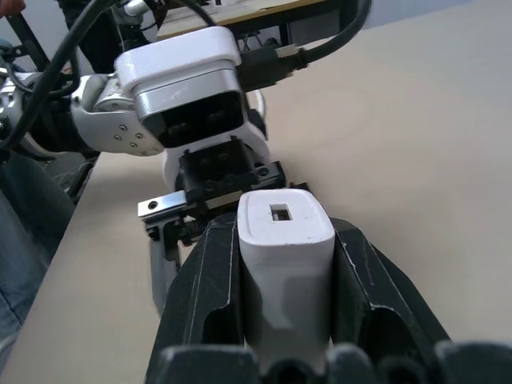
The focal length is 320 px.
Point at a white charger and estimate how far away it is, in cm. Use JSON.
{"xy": [285, 227], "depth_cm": 7.3}
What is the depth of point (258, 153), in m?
0.18
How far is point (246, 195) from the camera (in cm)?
8.9
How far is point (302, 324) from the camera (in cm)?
7.3
